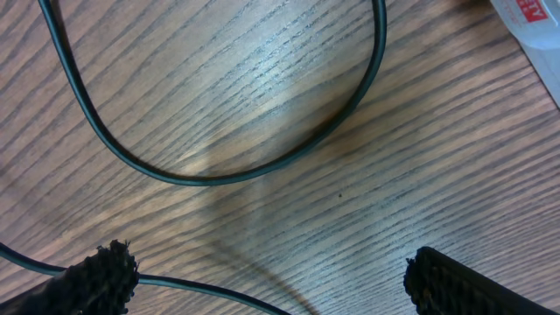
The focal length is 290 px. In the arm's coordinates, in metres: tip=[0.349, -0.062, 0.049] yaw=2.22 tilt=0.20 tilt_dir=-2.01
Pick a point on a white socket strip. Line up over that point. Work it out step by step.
White socket strip: at (529, 22)
Going straight down, the gripper lands at: (287, 195)
Offset right in the image ≈ 0.075 m
Offset up in the image ≈ 0.076 m
Image right, in the arm's axes = (cos(yaw), sin(yaw)) = (cos(2.22), sin(2.22)) = (-0.605, 0.797)
Image up, in the arm's axes = (-sin(yaw), cos(yaw)) = (-0.797, -0.605)
Move = offset right × image right + offset up × image up = 0.075 × (-0.605, 0.797) + 0.076 × (-0.797, -0.605) = (-0.106, 0.014) m
New position = tip + move = (0.349, -0.062) + (-0.106, 0.014) = (0.243, -0.048) m
Length of the move = √((-0.106)² + 0.014²) = 0.107 m
Lined up to begin with (within 0.02 m)? 0.107 ≥ 0.02, so no
